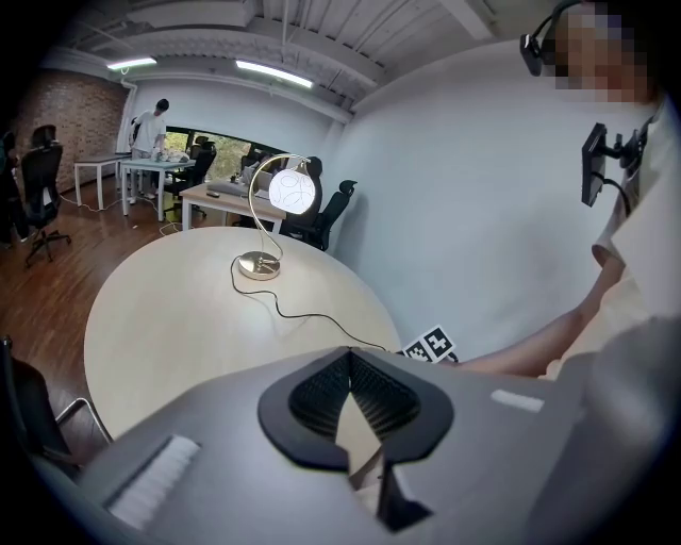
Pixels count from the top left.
- how far behind the lamp at 294,188, depth-wise, is the spot at 308,290?
1) 19.0 cm 2) 32.7 cm
- 1
- From the camera's point of view, is the spot at 419,296 more than 66 cm away?
1) Yes 2) No
- 1
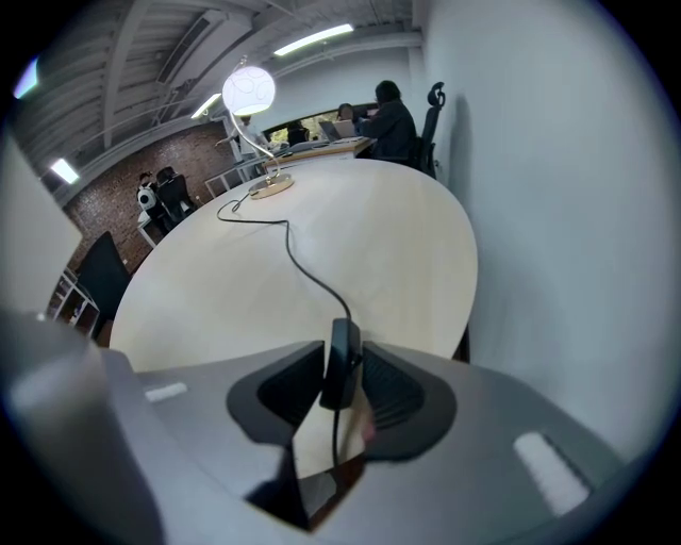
- From the camera's point of view, is the spot at 279,136 more than 900 cm away?
1) Yes 2) No
- 2
